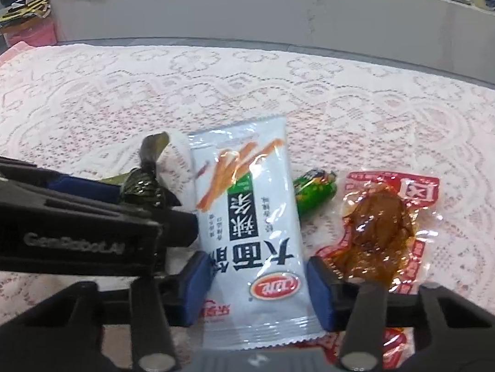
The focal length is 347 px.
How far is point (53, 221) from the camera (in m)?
0.090
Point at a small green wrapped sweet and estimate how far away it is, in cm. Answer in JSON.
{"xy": [313, 188], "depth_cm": 19.8}
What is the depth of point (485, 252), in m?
0.178
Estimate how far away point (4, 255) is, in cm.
7.7
